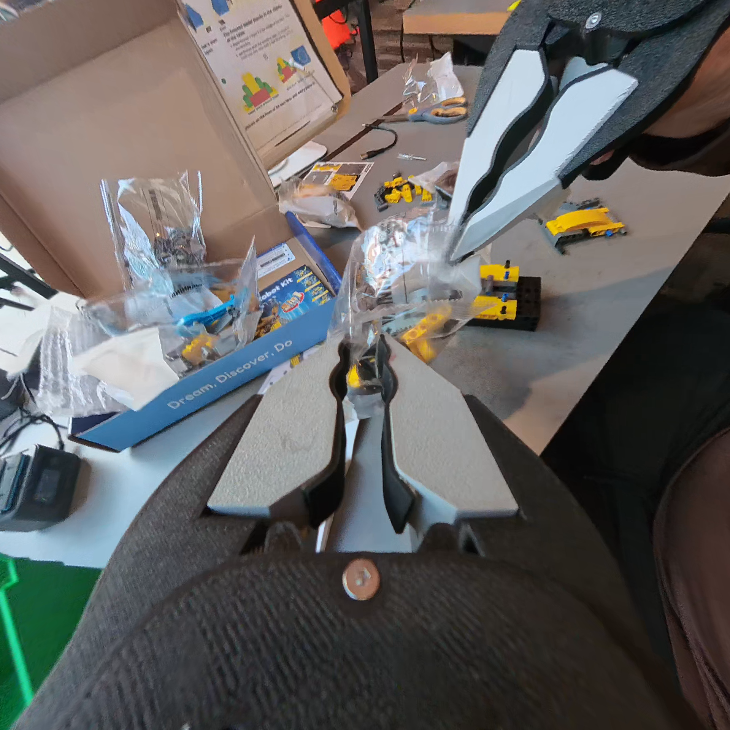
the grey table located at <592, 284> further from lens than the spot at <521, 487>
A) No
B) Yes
B

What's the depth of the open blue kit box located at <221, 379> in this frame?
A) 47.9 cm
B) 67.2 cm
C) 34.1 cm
C

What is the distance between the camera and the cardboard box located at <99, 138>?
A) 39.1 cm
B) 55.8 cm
A

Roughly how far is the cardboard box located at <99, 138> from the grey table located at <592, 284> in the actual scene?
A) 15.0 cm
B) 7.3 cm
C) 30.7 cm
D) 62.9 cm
D

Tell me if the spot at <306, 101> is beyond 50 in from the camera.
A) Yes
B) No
B

